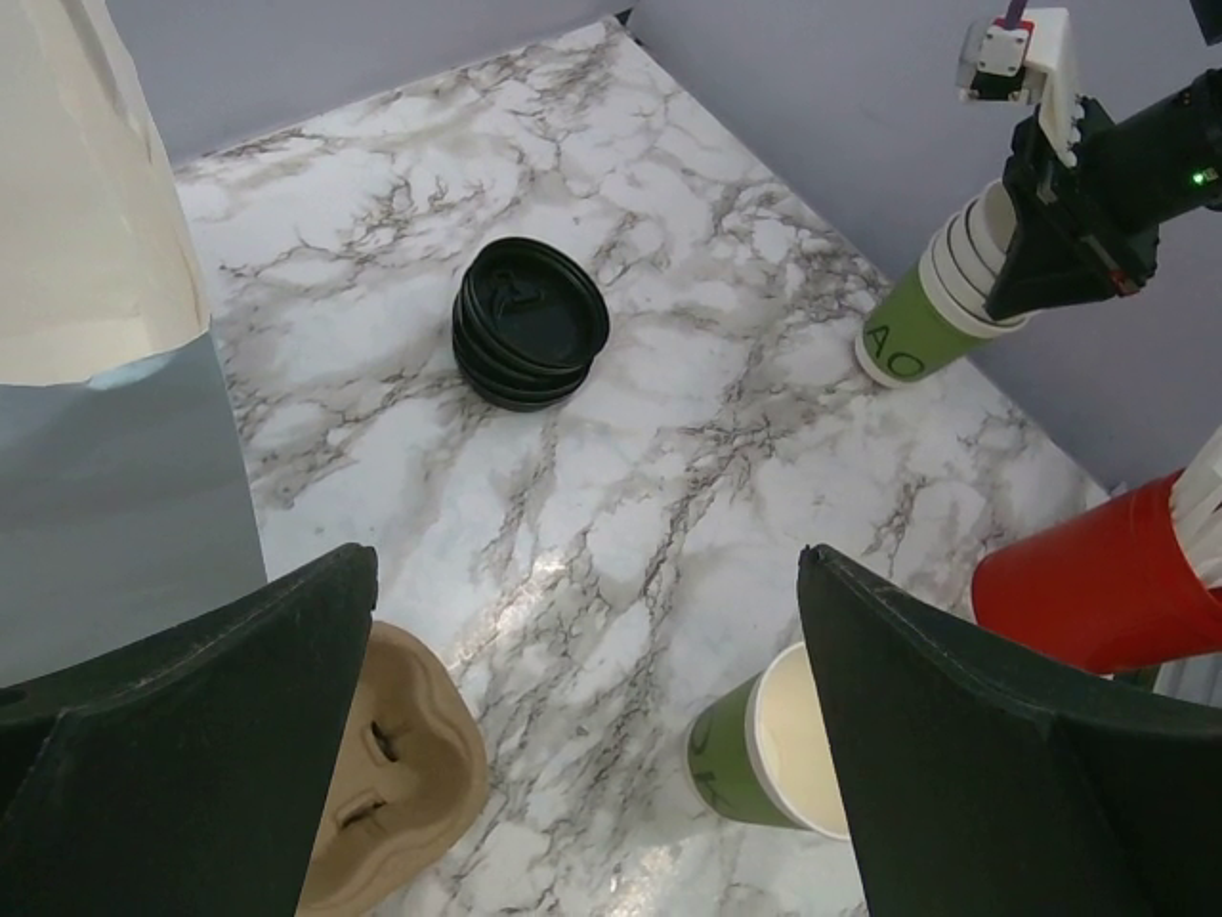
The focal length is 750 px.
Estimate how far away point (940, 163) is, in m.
0.645
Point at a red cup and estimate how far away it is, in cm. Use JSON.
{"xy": [1100, 591], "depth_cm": 46.0}
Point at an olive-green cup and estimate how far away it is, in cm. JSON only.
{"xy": [736, 759], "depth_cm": 34.7}
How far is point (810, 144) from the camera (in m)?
0.711
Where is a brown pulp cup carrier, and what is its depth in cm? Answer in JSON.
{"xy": [409, 782], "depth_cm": 34.0}
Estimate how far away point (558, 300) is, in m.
0.477
